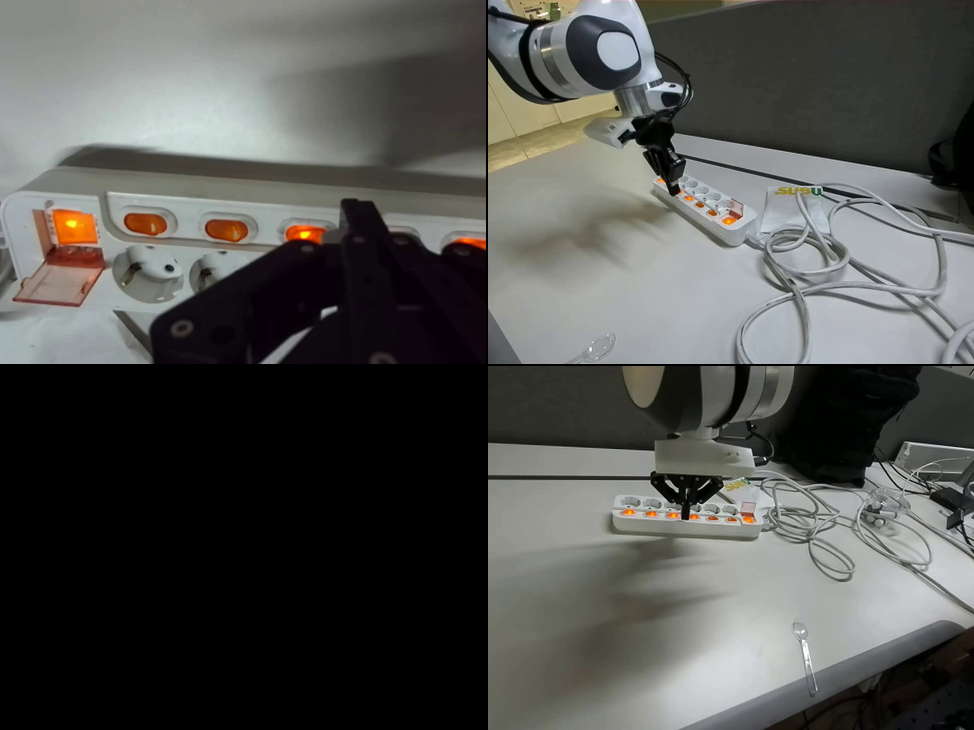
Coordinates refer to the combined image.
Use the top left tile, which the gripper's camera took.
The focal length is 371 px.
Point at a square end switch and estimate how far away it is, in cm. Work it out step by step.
Pixel: (74, 226)
Edge pixels: (52, 227), (96, 227)
Apparent size = 96 - 52 = 44 px
Real size ≈ 2.3 cm
Depth = focal length * real size / apparent size = 371 * 2.3 / 44 = 19.4 cm
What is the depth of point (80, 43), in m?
0.189
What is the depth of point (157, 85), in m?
0.197
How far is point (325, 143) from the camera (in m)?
0.206
